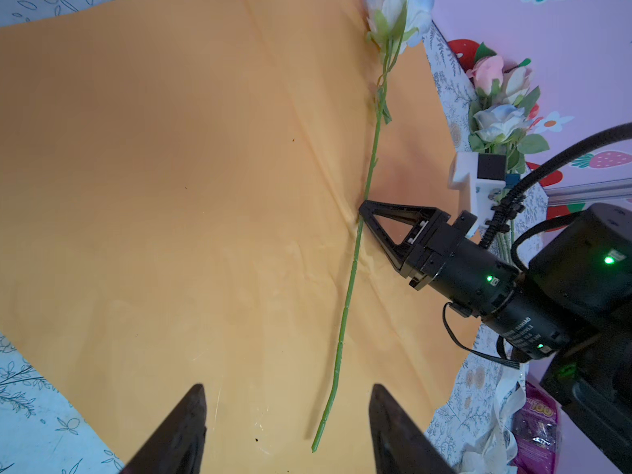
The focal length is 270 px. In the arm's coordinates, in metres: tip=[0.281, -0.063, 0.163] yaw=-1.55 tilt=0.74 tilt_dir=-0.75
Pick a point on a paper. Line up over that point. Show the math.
Paper: pixel (143, 149)
Spot straight below the gripper: (187, 317)
Gap right in the picture: about -0.034 m
Gap up in the picture: about 0.123 m
Picture right, in the arm's axes = (cos(yaw), sin(yaw)) = (cos(-1.55), sin(-1.55)) = (0.021, -1.000)
Picture up, in the arm's axes = (-sin(yaw), cos(yaw)) = (1.000, 0.021)
Move = gap right * picture right + gap up * picture up = -0.034 * (0.021, -1.000) + 0.123 * (1.000, 0.021) = (0.122, 0.037) m
Target = tip + move = (0.281, -0.063) + (0.122, 0.037) = (0.403, -0.026) m
Distance to move = sqrt(0.122^2 + 0.037^2) = 0.127 m
Lined up before moving (within 0.02 m)? 0.127 >= 0.02, so no
